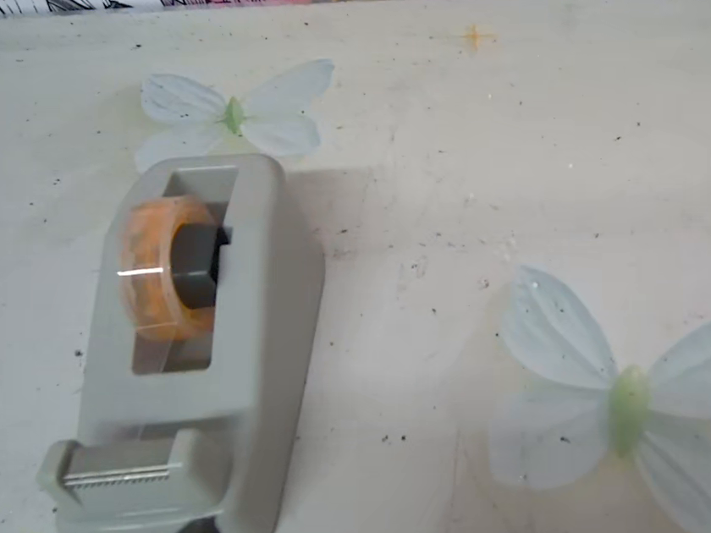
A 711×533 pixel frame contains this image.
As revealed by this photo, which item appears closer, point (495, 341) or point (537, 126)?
point (495, 341)

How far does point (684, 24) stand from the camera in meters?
0.314

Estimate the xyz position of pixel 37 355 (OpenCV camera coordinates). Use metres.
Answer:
(-0.110, 0.029, 0.249)

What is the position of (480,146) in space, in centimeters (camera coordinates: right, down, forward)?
(6.4, -5.6, 27.8)

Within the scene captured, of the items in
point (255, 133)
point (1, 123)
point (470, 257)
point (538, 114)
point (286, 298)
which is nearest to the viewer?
point (286, 298)

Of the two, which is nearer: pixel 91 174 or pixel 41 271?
pixel 41 271

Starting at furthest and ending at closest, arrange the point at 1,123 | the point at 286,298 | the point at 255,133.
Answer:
the point at 1,123 → the point at 255,133 → the point at 286,298

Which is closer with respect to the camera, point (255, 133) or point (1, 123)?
point (255, 133)

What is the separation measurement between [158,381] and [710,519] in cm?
16.9

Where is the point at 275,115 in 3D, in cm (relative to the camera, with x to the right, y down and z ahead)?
(-3.8, -7.6, 31.9)

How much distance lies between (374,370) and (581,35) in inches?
9.47

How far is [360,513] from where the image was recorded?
0.184m

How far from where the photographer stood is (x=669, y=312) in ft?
0.659

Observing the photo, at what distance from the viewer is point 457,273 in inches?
9.14

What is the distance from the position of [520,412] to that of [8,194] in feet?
0.839

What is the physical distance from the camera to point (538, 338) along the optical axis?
20.6 centimetres

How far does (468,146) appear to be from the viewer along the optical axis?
0.916 feet

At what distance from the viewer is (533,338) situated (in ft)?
0.679

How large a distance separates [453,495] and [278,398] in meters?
0.061

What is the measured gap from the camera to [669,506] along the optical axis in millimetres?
162

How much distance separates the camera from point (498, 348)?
20.8 centimetres

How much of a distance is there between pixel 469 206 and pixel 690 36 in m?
0.194

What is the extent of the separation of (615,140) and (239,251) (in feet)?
0.612
